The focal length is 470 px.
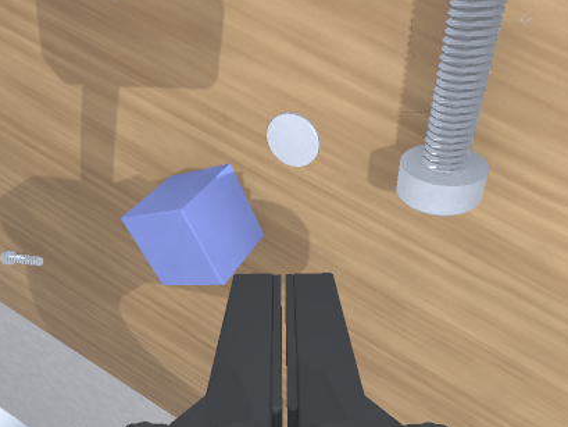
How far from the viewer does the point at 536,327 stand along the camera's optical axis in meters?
0.213

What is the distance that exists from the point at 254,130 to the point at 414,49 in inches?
3.12

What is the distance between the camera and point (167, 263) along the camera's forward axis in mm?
235

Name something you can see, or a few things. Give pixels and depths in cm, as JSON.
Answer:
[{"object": "bolt", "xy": [458, 98], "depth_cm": 15.3}, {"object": "block", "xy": [195, 227], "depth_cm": 21.3}, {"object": "coin", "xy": [293, 139], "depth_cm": 21.2}]

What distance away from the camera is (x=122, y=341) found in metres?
0.415

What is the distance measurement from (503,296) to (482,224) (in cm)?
4.0

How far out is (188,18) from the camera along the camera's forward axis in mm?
205

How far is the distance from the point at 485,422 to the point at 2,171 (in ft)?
1.196

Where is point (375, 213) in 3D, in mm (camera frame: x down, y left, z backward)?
(0, -42, -217)

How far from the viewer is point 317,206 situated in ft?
0.754

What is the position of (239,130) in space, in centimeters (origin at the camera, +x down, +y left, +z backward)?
(-3.9, 2.2, -22.5)

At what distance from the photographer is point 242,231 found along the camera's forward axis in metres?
0.241

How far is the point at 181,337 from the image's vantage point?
1.190ft

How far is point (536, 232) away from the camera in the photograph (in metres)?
0.189
